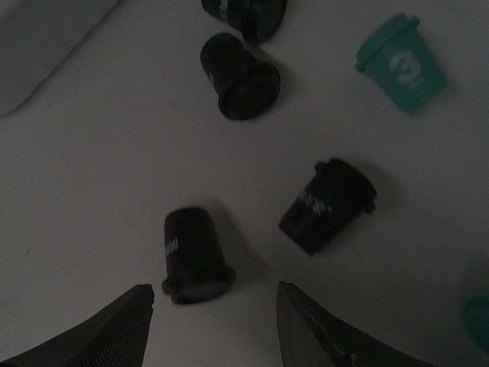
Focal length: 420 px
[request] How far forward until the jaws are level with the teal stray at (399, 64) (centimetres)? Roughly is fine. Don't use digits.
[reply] twelve centimetres
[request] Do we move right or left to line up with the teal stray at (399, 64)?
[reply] right
